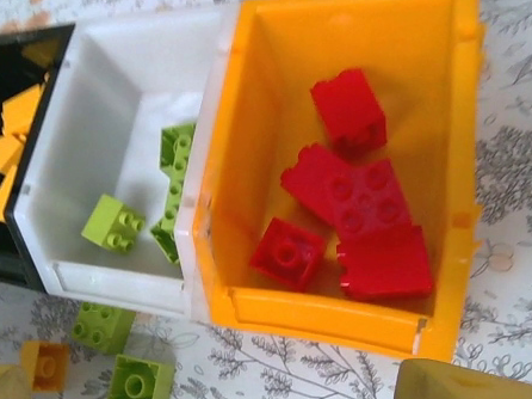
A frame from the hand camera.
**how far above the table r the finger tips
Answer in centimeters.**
18.5 centimeters

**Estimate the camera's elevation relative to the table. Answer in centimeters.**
27.8 centimeters

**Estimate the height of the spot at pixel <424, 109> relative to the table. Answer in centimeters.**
0.0 centimeters

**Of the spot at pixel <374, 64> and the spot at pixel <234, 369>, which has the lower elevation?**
the spot at pixel <234, 369>

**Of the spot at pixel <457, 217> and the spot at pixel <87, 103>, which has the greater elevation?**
the spot at pixel <457, 217>

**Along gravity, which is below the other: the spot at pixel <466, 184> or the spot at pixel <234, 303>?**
the spot at pixel <234, 303>

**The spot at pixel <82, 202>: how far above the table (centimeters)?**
3.5 centimeters

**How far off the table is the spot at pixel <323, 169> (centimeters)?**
3.7 centimeters

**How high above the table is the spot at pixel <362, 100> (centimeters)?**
3.4 centimeters

